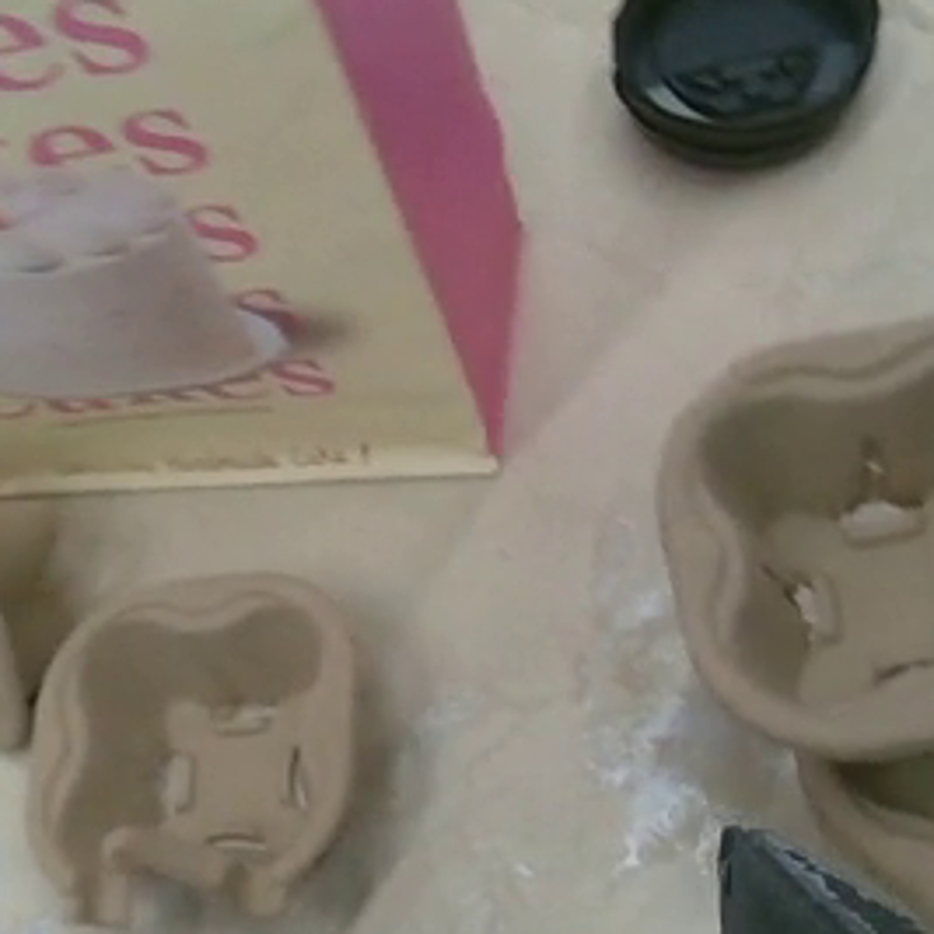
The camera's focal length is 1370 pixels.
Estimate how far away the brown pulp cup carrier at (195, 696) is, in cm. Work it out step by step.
Actual size ≈ 9.7 cm
Opposite edges: (195, 582), (195, 890)
Size in the image = 890 − 582 = 308 px
Distance = focal length × actual size ÷ size in the image = 1370 × 9.7 ÷ 308 = 43.1 cm
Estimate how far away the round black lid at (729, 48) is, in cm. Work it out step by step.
Actual size ≈ 8.9 cm
Opposite edges: (617, 48), (872, 48)
Size in the image = 872 − 617 = 255 px
Distance = focal length × actual size ÷ size in the image = 1370 × 8.9 ÷ 255 = 47.8 cm
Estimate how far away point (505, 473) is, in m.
0.467
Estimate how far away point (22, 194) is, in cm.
35.4
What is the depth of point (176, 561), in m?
0.489
